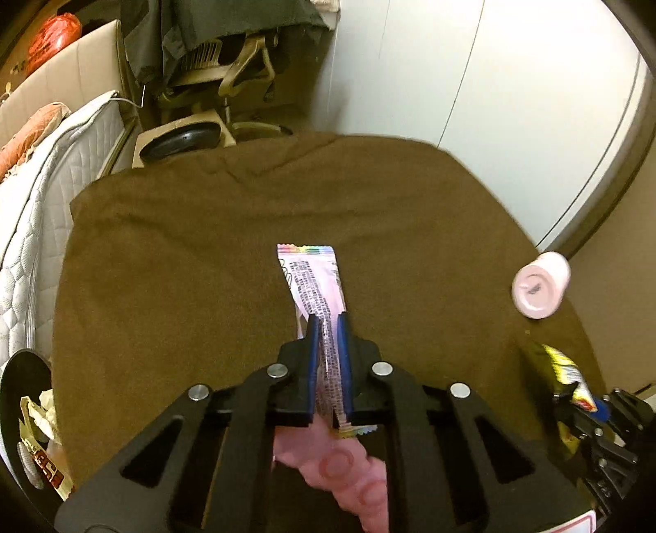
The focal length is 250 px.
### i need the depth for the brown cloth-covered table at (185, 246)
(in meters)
0.163

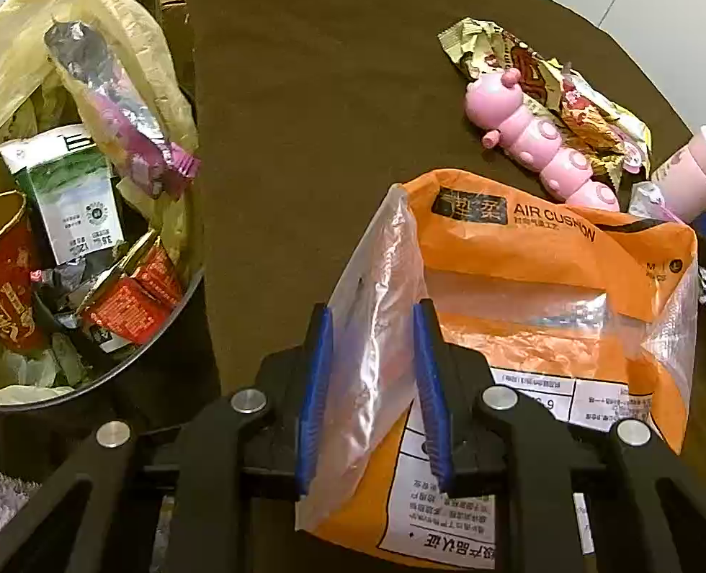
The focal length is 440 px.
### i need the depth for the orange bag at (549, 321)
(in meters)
0.133

